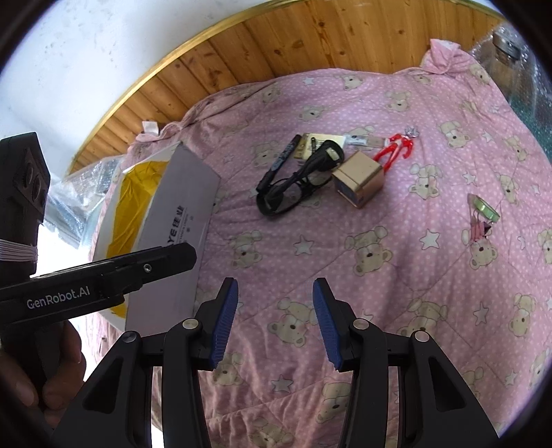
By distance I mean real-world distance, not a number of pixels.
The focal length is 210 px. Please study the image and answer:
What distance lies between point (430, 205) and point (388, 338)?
23.2 cm

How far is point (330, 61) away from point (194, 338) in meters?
0.519

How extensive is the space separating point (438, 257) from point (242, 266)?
0.268 meters

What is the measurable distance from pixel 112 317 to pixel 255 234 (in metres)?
0.278

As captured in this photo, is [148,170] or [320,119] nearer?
[320,119]

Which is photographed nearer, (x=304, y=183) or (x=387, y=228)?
(x=387, y=228)

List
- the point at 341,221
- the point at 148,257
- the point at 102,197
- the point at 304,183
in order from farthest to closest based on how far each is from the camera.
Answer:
the point at 102,197 > the point at 304,183 > the point at 341,221 > the point at 148,257

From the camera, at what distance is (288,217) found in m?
0.309

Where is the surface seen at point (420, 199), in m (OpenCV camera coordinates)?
(0.196, -0.039, 0.232)

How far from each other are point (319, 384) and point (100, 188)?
0.994m

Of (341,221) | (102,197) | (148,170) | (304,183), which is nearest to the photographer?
(341,221)

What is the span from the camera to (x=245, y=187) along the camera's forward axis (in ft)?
1.196

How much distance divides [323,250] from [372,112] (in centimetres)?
26.8

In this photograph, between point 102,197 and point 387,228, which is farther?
point 102,197

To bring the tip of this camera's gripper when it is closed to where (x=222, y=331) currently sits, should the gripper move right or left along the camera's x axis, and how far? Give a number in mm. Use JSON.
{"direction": "left", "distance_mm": 23}

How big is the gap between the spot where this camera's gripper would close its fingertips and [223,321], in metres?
0.048

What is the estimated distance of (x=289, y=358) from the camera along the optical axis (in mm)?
230

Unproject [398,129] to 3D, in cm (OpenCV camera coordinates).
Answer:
(20.9, -16.5, 28.1)

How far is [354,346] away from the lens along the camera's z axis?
0.222 ft

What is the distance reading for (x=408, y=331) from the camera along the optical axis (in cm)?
18.5

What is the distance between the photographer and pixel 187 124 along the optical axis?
541 millimetres

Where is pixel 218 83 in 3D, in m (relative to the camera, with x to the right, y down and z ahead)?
(-0.138, -0.367, 0.438)

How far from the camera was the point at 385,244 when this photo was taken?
23.3cm

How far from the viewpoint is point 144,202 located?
459 millimetres

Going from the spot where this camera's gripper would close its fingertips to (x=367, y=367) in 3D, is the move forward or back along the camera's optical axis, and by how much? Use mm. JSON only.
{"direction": "back", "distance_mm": 76}

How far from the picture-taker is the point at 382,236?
0.240 meters

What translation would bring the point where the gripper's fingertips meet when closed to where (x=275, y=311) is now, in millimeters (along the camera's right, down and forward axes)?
(2, 72, 134)
